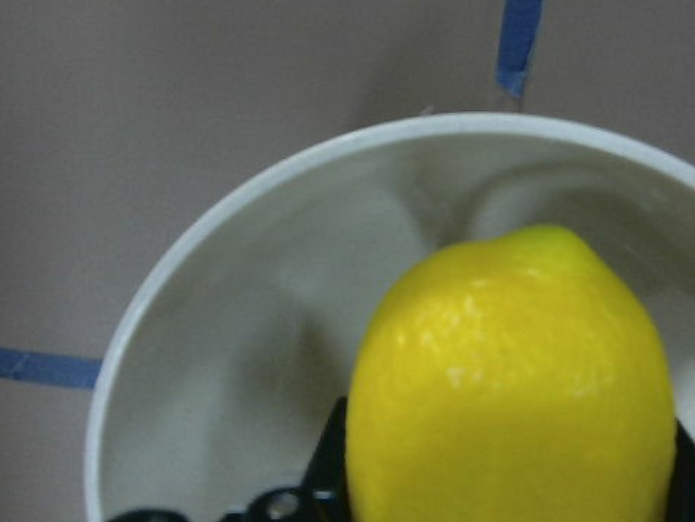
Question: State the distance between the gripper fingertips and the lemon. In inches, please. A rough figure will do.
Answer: 2

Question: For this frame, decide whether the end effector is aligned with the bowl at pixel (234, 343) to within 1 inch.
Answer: no

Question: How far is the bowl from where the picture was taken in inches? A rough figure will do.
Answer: 6

